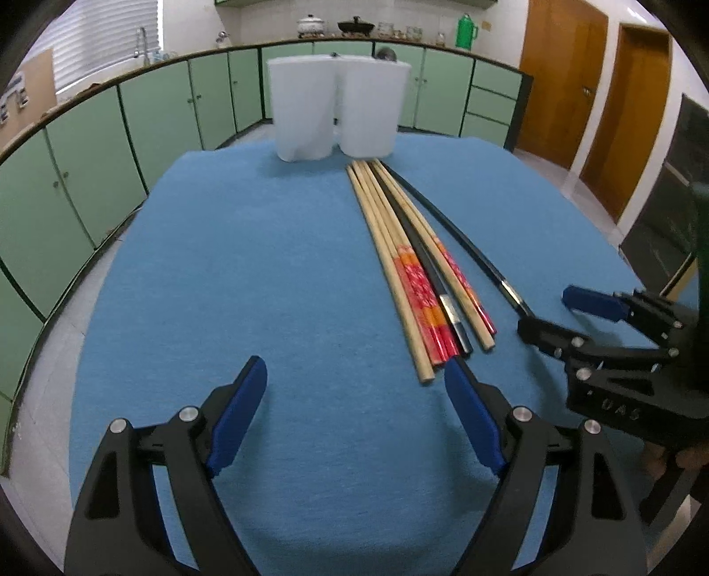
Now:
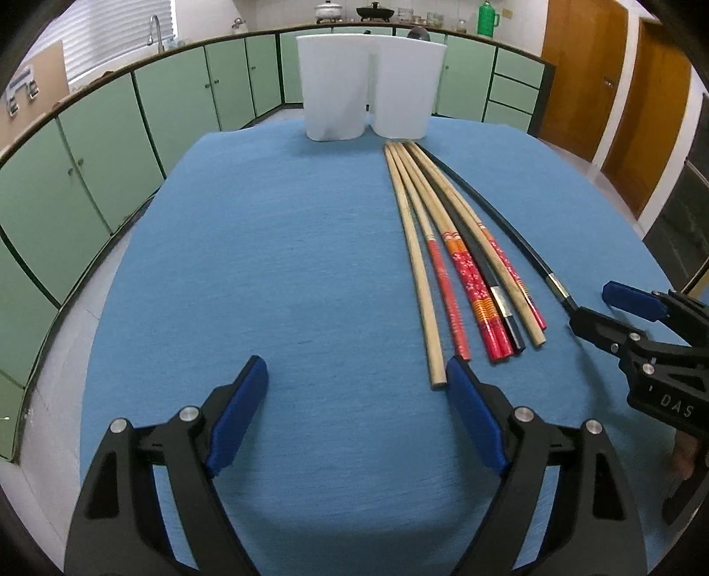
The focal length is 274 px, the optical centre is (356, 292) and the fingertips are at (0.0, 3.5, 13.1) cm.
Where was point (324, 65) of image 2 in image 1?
[294, 88]
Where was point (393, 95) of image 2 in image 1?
[360, 115]
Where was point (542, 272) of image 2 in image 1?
[495, 280]
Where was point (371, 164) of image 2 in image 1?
[337, 183]
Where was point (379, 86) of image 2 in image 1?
[346, 107]
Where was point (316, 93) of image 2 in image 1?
[286, 115]
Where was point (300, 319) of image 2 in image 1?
[287, 324]
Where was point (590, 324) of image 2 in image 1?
[535, 330]
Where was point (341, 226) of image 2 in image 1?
[316, 241]
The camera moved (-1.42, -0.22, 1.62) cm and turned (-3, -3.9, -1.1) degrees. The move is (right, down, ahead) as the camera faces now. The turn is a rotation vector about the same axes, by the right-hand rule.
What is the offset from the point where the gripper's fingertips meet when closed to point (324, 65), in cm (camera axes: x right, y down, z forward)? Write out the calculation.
Same point in image 1: (294, 88)
Lens distortion: too large to triangulate
Depth by eye ≈ 18.7 cm
Right of the camera ≈ -3.0 cm
Down from the camera ≈ -20.9 cm
Offset = (right, down, depth) - fingertips = (-3.0, -20.9, 18.7) - (0.0, 3.5, 13.1) = (-3.0, -24.4, 5.6) cm
Would the fingertips close on that exact spot? no
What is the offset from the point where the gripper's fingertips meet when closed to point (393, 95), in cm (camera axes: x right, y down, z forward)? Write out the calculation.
Same point in image 1: (360, 115)
Lens distortion: too large to triangulate
Depth by eye ≈ 22.7 cm
Right of the camera ≈ 3.8 cm
Down from the camera ≈ -20.3 cm
Offset = (right, down, depth) - fingertips = (3.8, -20.3, 22.7) - (0.0, 3.5, 13.1) = (3.8, -23.8, 9.6) cm
Would the fingertips close on that exact spot? no
